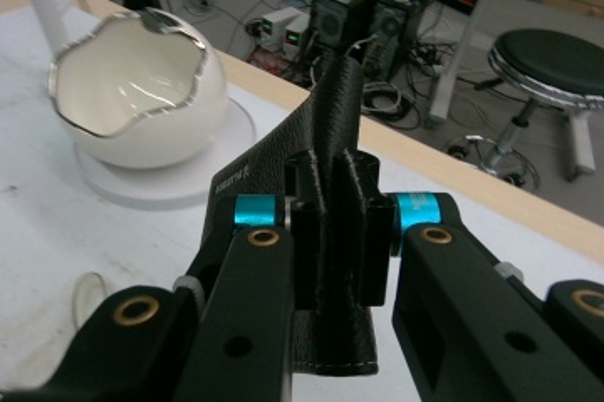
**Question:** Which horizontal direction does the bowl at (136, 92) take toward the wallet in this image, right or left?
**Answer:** Right.

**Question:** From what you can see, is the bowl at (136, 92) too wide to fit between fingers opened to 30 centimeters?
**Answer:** No.

